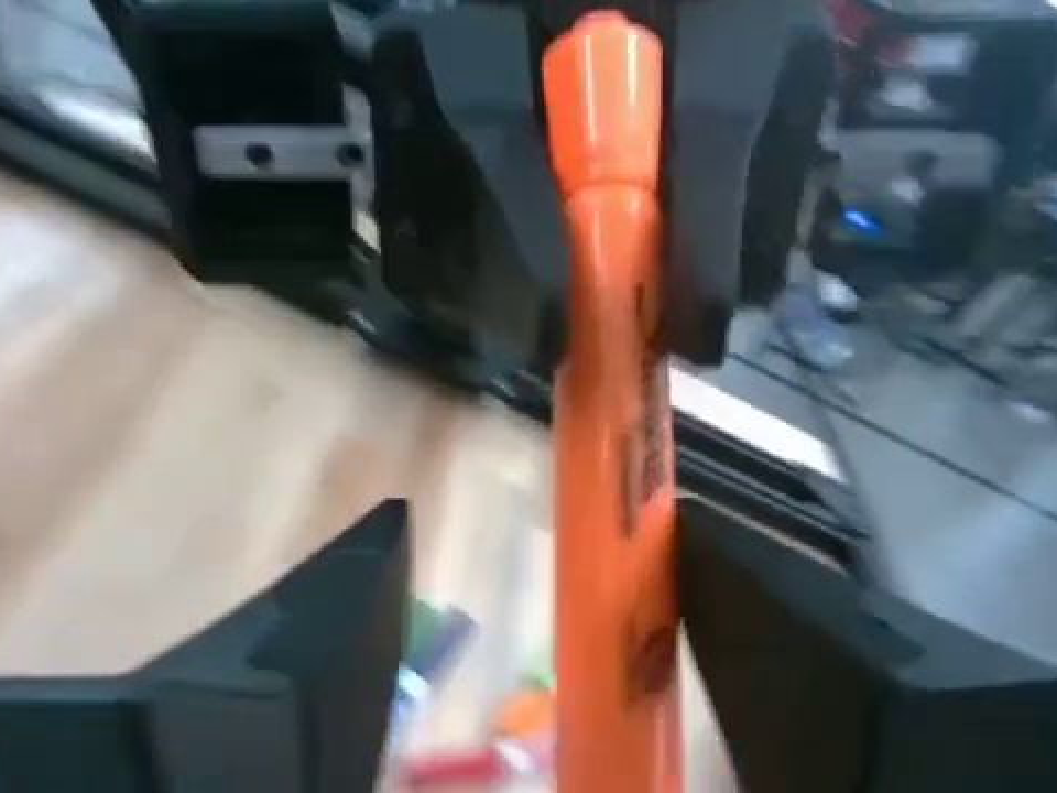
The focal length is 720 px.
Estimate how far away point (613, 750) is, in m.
0.090
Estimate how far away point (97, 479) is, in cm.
33.3
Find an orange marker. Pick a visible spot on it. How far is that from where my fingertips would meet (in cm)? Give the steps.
Where the fingertips would meet: pixel (540, 521), depth ≈ 10.9 cm
Orange marker: pixel (604, 89), depth ≈ 10.8 cm
Ahead = object depth - fingertip depth = 10.8 - 10.9 = -0.1 cm
Right of the fingertips ≈ 1.0 cm
Down from the fingertips ≈ -6.5 cm
Total distance = √(ahead² + right² + down²) = √((-0.1)² + 1.0² + (-6.5)²) = 6.6 cm
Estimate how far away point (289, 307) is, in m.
0.493
